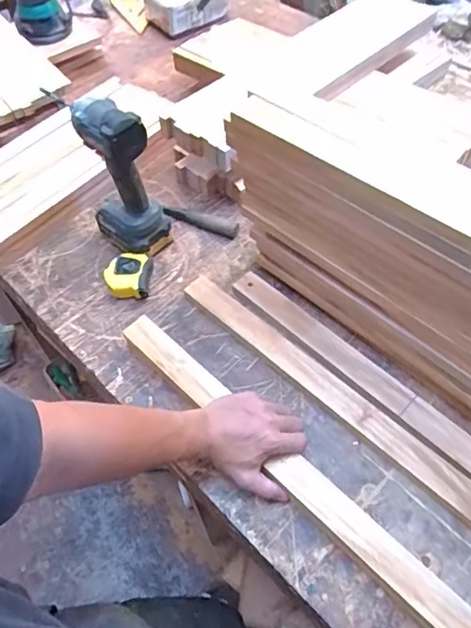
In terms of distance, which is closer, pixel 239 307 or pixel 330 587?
pixel 330 587

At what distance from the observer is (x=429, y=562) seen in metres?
0.537

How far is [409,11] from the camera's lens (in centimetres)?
100.2

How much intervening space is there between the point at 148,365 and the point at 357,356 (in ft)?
0.972

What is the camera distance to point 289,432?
1.859 ft

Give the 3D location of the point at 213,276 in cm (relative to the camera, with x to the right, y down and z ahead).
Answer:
(-3.5, -6.0, 77.3)

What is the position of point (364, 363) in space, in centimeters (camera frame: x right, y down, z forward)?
(18.1, 7.0, 67.3)

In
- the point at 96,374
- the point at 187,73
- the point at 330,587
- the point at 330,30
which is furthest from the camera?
the point at 187,73

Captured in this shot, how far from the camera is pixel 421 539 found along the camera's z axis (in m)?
0.551

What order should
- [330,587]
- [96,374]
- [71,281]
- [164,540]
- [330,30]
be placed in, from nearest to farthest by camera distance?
[330,587]
[96,374]
[71,281]
[330,30]
[164,540]

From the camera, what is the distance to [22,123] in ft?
3.078

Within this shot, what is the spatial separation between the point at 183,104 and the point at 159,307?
42.9 centimetres

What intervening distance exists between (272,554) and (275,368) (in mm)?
235

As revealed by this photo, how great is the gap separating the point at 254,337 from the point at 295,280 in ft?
0.380

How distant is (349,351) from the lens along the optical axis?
0.690 m

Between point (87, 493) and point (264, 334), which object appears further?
point (87, 493)

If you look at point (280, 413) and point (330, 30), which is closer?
point (280, 413)

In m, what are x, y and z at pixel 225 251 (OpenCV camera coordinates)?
(-0.018, -0.105, 0.807)

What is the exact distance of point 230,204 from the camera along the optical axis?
2.872 ft

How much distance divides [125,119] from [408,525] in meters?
0.604

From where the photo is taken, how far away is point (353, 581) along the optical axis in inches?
20.76

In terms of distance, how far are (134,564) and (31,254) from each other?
3.152 ft

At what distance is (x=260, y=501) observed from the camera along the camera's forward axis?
572mm
